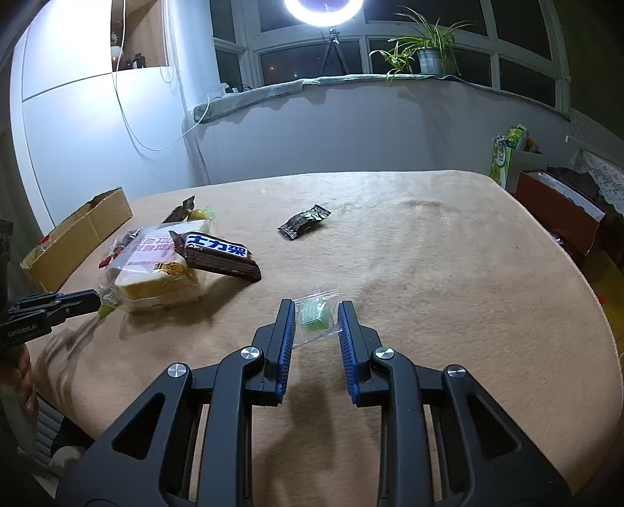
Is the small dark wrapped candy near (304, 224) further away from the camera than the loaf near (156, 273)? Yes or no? yes
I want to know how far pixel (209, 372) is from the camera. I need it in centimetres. Depth: 6.8 cm.
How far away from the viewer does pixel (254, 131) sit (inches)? It's about 29.3 in away.
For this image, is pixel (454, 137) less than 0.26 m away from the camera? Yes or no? no
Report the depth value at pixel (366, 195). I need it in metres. Maybe 0.292 m.
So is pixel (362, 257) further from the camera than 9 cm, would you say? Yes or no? yes
